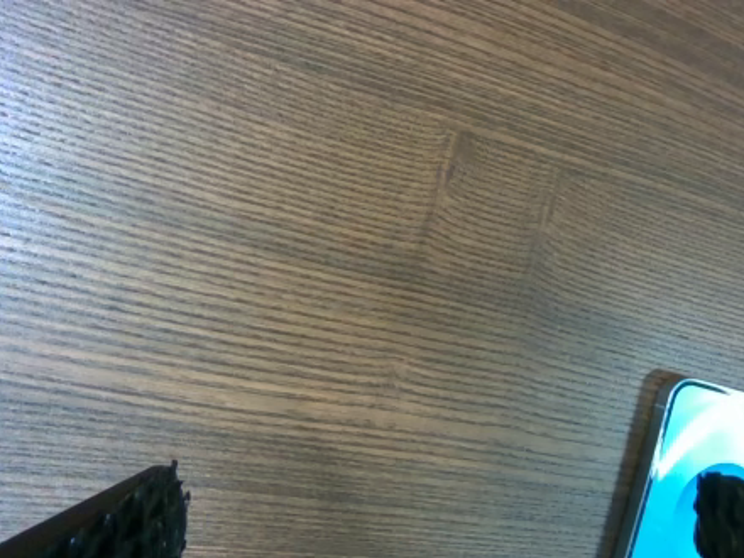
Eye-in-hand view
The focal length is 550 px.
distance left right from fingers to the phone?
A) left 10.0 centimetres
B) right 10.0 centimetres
B)
